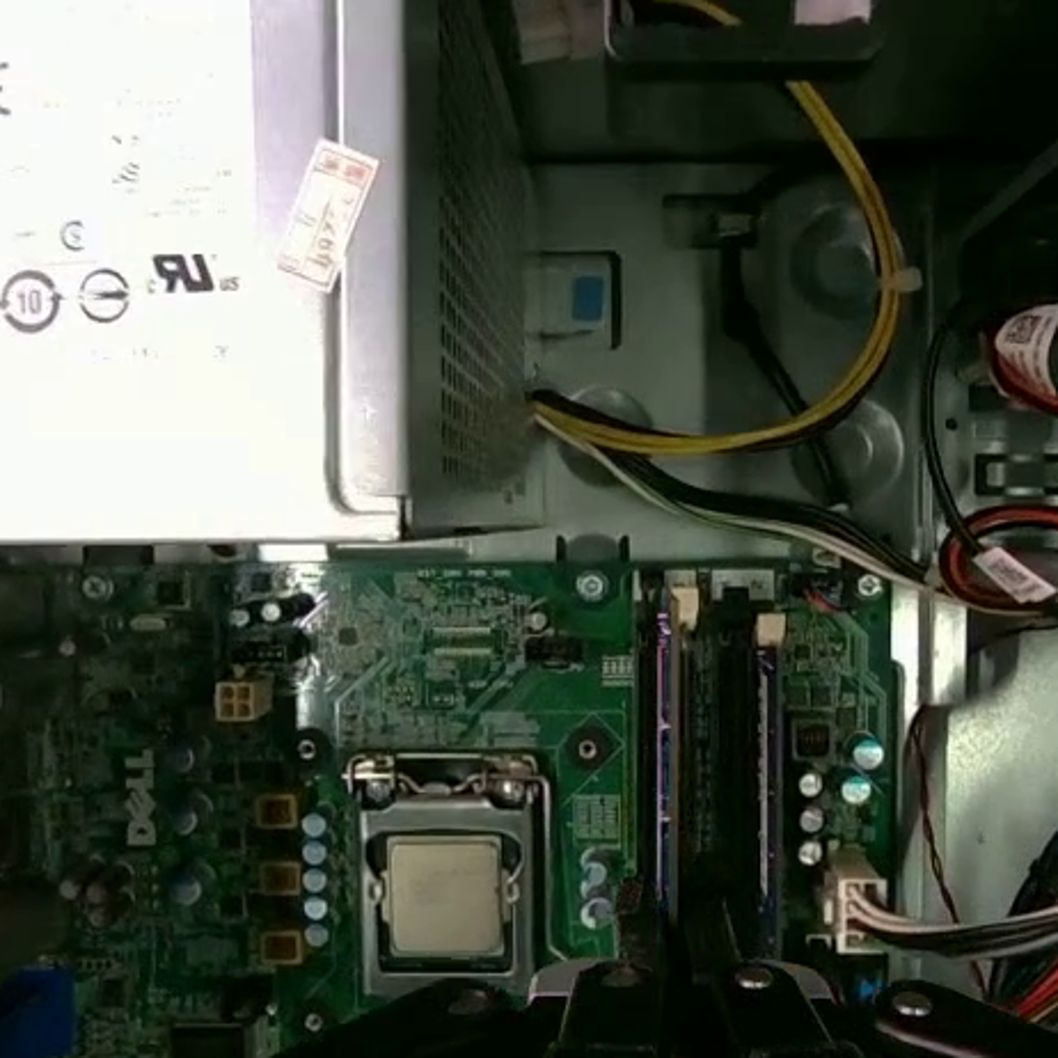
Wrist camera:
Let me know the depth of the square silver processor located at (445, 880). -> around 23.6 cm
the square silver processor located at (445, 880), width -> around 3.1 cm
